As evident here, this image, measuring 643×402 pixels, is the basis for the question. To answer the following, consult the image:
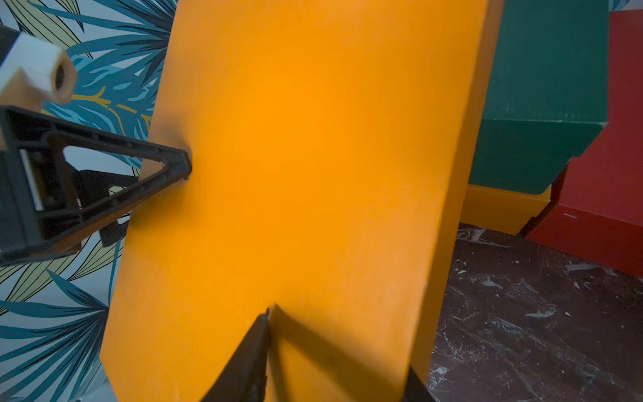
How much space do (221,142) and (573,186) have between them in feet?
1.26

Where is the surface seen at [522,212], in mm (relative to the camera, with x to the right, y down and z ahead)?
(277, 18, 302)

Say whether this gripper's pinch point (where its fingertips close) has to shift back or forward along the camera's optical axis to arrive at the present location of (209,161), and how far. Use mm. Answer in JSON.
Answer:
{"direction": "forward", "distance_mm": 37}

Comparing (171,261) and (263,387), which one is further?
(171,261)

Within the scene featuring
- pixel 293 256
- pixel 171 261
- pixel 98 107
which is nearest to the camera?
pixel 293 256

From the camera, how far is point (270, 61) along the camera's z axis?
104 mm

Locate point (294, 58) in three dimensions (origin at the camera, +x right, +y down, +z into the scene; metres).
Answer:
(-0.009, -0.054, 0.094)

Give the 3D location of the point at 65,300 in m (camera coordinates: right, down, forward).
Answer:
(-0.549, 0.210, 0.494)

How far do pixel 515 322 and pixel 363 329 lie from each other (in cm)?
39.2

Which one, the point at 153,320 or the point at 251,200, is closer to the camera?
the point at 251,200

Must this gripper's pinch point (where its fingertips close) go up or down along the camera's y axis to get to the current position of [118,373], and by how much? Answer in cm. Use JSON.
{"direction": "down", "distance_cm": 8.1}

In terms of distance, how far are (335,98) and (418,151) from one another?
0.03m

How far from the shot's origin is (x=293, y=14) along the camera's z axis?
100 mm

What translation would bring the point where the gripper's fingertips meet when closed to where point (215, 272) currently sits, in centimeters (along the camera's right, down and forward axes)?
(-5.1, -1.6, 1.9)

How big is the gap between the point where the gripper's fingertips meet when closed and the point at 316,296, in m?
0.03

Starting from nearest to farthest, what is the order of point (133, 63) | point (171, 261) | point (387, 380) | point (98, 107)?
point (387, 380) < point (171, 261) < point (98, 107) < point (133, 63)

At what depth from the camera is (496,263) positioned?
0.36 m

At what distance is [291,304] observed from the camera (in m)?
0.08

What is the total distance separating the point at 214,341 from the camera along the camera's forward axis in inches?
4.24

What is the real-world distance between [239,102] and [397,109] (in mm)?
85

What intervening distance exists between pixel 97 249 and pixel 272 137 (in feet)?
2.17

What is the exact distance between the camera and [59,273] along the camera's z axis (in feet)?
1.57

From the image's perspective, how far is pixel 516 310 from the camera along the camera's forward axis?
324 mm

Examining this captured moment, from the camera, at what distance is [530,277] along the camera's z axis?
33.5cm

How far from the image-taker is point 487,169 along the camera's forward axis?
26.6 centimetres

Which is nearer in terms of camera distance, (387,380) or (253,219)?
(387,380)

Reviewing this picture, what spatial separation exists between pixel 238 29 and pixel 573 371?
0.49 metres
